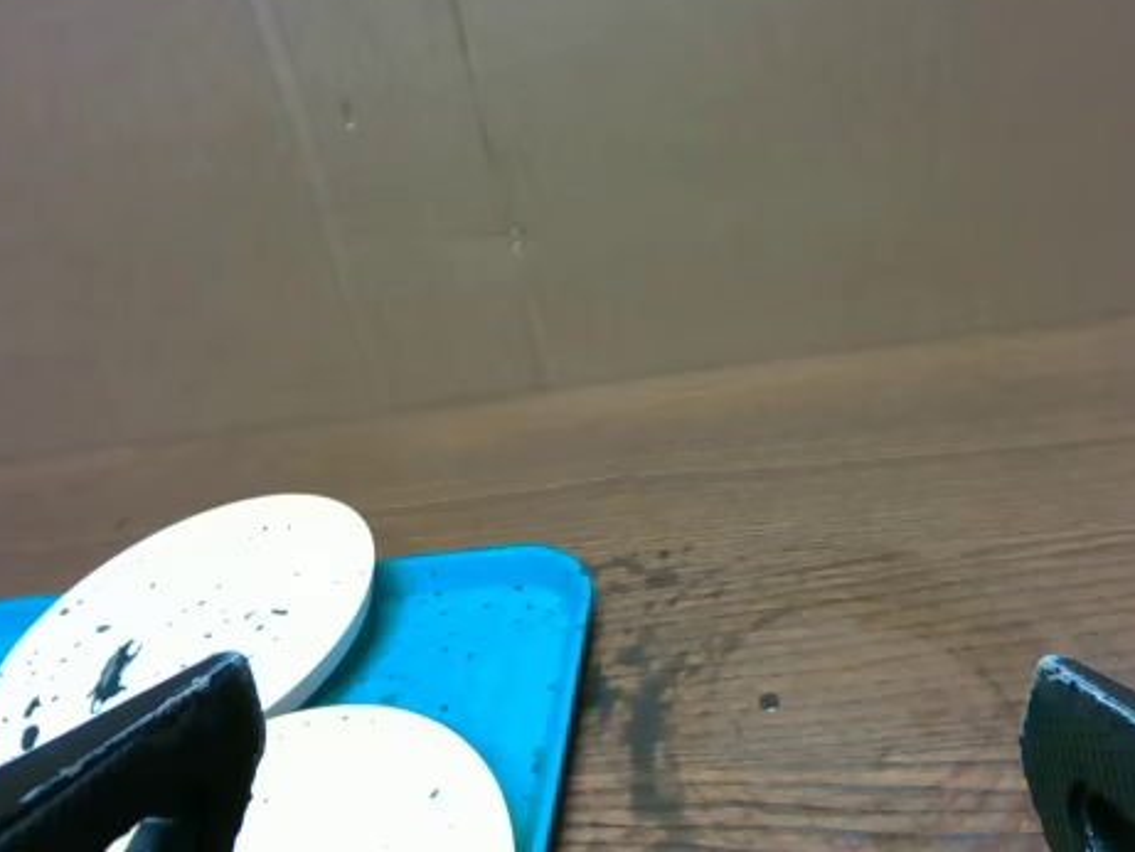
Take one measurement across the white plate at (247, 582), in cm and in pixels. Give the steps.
Actual span ≈ 18.8 cm
Edges: (8, 655), (371, 585)
Span in pixels = √((371 - 8)² + (655 - 585)²) = 370 px
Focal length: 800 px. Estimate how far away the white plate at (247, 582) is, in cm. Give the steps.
Distance from the camera = focal length · actual span / span in pixels = 800 · 18.8 / 370 = 40.6 cm
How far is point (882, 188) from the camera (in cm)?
56.0
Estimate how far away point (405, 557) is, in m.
0.434
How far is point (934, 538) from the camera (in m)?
0.396
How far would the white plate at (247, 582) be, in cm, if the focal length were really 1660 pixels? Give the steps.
Distance from the camera = focal length · actual span / span in pixels = 1660 · 18.8 / 370 = 84.3 cm
